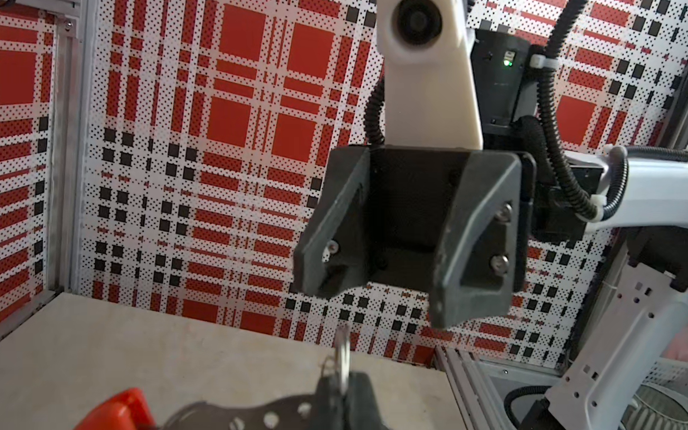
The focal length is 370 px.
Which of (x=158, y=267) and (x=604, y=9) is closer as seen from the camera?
(x=604, y=9)

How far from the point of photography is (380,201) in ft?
0.639

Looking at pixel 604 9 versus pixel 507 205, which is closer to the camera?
pixel 507 205

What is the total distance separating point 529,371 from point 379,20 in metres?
0.819

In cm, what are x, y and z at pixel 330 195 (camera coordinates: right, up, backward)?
(-0.6, 0.8, -15.3)

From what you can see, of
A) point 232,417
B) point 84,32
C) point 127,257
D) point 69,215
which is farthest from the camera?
point 127,257

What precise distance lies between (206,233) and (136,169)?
6.36 inches

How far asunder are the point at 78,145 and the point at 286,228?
0.379 m

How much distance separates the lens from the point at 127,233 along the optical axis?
0.700m

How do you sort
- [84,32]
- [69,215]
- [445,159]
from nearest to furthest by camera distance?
1. [445,159]
2. [84,32]
3. [69,215]

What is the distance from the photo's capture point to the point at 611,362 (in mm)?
417

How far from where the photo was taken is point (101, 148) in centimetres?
64.8

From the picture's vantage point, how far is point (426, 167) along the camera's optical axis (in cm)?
18.0

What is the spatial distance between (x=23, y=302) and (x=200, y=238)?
0.292m

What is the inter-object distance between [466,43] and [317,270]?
11.1cm

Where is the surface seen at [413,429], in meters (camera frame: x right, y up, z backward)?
(0.105, -0.298, -0.595)

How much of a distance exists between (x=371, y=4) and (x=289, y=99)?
0.197 meters

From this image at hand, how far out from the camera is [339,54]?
0.609 m

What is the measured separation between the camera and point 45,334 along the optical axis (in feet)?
1.897

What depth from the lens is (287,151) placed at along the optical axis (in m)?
0.661

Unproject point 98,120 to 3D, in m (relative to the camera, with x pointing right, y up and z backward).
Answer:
(-0.420, 0.155, -0.632)

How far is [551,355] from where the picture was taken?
2.677ft
